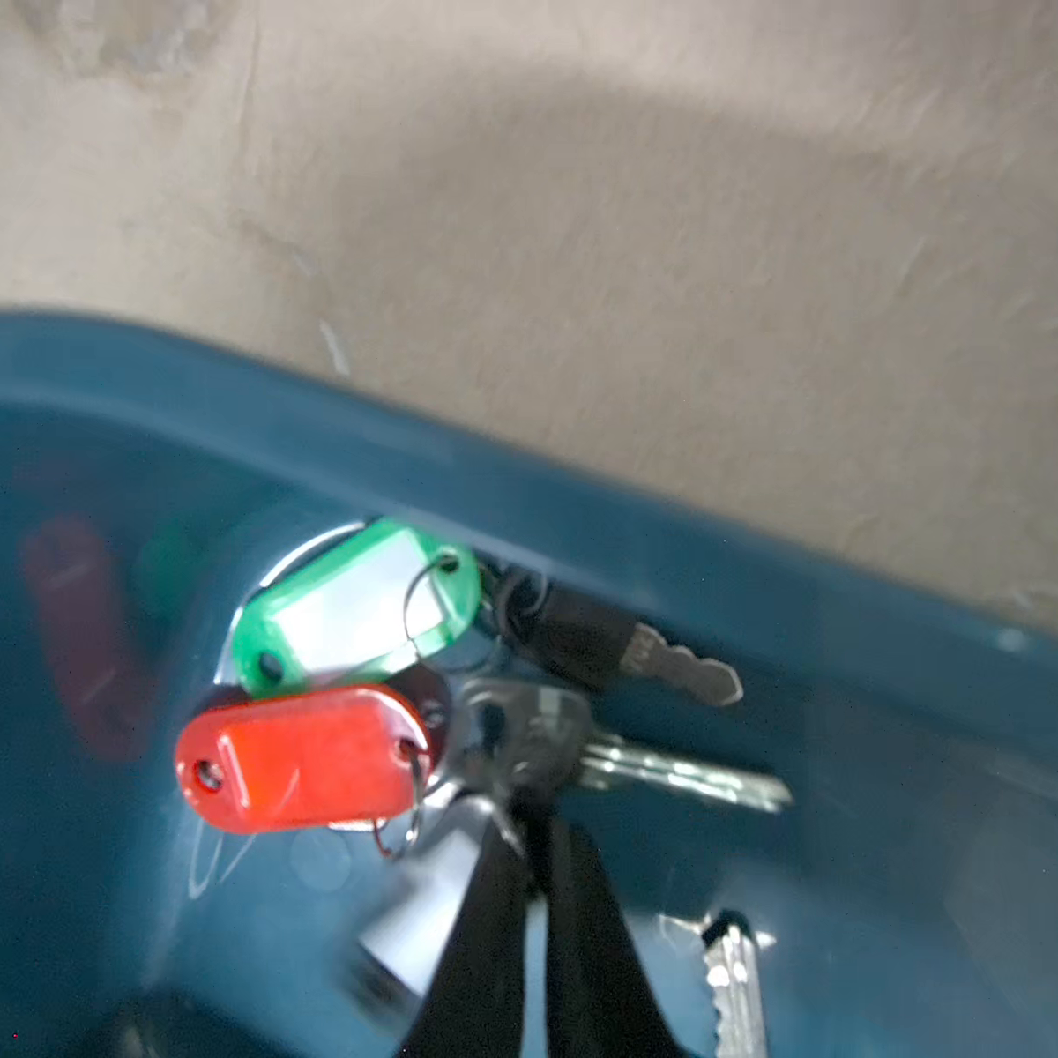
### From this vantage point, how far off is the green tag at (358, 602)?
3.9 in.

### Looking at the picture, what's the actual width of the red tag at (304, 759)?
0.9 in.

